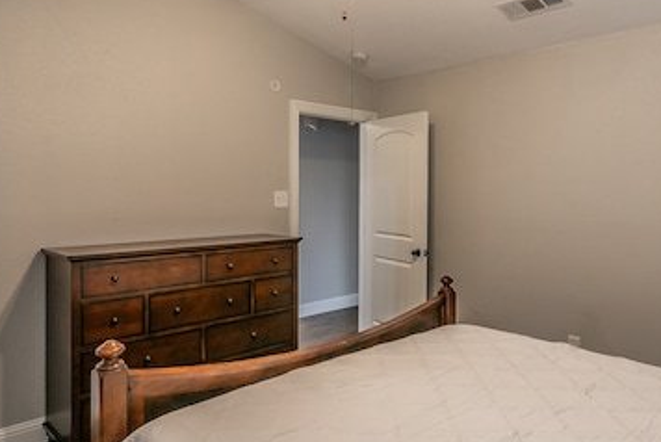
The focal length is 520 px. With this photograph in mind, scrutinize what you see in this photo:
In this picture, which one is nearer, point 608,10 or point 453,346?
point 453,346

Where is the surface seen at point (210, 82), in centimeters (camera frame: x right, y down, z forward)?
(-79, -93, 346)

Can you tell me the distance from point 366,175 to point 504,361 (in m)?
2.68

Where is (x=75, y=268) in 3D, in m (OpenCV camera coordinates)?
(-1.20, 0.22, 2.56)

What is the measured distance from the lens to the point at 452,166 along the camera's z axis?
13.0ft

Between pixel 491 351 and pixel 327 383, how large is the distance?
2.39 ft

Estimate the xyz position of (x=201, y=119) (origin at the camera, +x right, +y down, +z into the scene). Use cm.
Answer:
(-84, -67, 343)

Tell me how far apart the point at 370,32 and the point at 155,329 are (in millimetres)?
2407

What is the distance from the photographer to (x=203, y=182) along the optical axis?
3.47m

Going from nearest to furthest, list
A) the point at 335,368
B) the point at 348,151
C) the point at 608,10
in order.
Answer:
the point at 335,368 < the point at 608,10 < the point at 348,151

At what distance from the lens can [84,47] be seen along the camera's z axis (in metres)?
2.93

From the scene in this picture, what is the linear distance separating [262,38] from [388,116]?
129 cm

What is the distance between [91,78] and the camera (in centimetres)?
296

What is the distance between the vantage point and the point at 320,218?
18.7ft

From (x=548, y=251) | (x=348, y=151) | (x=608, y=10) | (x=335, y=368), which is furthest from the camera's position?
(x=348, y=151)

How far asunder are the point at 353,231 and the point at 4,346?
3.78 meters

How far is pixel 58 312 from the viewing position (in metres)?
2.73

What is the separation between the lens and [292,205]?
12.9ft

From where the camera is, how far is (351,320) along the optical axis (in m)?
5.51

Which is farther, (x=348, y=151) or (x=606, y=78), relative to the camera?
(x=348, y=151)

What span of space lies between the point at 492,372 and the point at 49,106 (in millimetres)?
2565

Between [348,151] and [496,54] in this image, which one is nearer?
[496,54]

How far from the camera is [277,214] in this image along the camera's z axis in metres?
3.87
